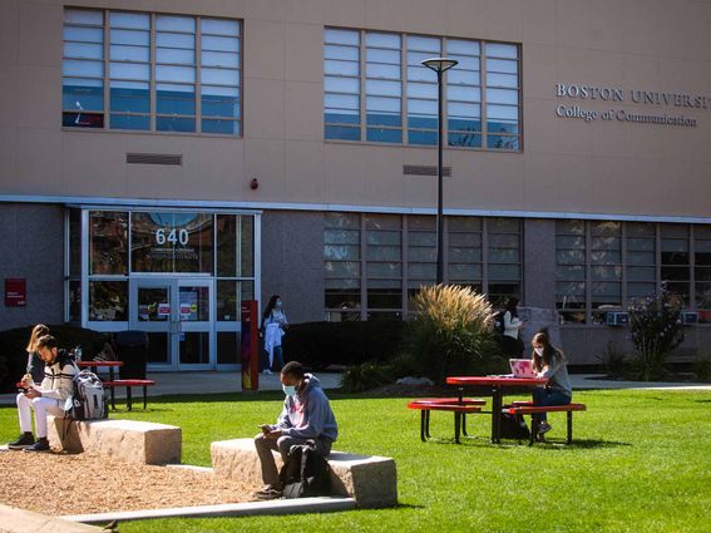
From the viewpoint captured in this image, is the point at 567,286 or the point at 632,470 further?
the point at 567,286

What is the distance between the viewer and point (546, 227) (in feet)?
124

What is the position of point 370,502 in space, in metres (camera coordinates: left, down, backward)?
(-0.12, 1.83, -10.17)

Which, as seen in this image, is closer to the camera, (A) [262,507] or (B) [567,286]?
(A) [262,507]

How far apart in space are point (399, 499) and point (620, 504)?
1.74m

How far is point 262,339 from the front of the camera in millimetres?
32227

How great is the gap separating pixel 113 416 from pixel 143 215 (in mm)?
14387

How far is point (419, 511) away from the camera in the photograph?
991 centimetres

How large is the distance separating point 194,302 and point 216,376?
3.18 metres

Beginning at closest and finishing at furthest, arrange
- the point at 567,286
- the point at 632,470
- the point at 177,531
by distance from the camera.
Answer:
the point at 177,531 < the point at 632,470 < the point at 567,286

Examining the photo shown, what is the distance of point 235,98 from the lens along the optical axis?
34229 millimetres

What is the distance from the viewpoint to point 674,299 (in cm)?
3275

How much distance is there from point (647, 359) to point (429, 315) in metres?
7.50

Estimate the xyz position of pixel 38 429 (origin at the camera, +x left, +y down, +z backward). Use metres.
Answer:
(3.57, 1.84, -14.76)

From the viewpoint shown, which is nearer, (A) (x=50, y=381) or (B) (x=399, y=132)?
(A) (x=50, y=381)

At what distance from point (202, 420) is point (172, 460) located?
5.04 metres

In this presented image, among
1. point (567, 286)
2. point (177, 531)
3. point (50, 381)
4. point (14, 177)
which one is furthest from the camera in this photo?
point (567, 286)

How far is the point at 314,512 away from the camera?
9954 mm

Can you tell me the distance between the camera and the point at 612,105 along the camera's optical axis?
126ft

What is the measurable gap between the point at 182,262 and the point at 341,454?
2251cm

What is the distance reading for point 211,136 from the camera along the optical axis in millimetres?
33825

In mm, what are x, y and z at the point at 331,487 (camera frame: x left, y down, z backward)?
(191, 1773, -10516)

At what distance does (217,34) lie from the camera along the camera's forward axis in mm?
34106
